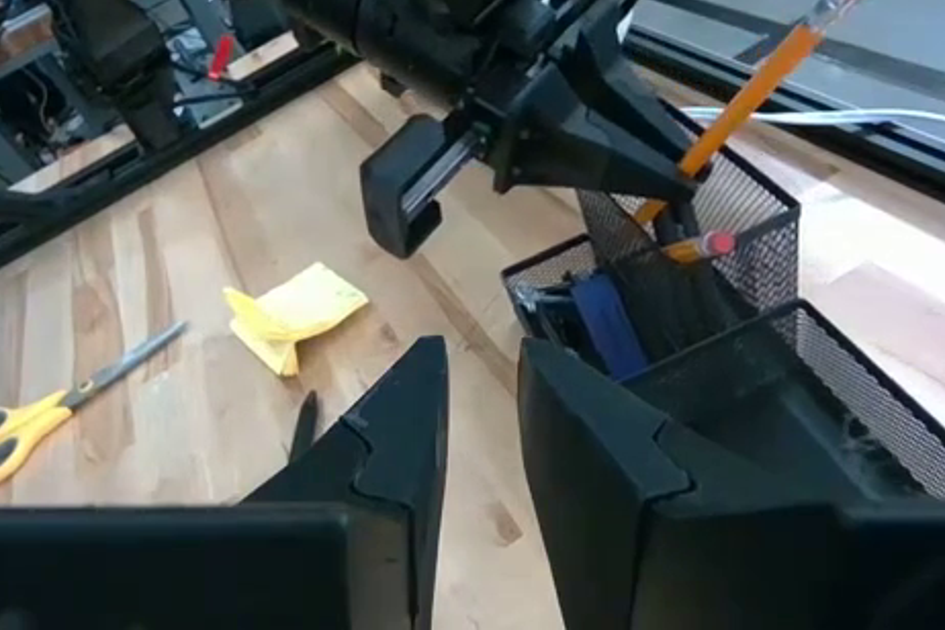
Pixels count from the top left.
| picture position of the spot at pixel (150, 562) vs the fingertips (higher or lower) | Lower. |
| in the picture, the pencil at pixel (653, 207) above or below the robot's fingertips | Above. |
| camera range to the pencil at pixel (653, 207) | 26.8 cm. |
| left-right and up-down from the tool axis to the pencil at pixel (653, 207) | 7.9 cm to the right, then 2.1 cm down. |
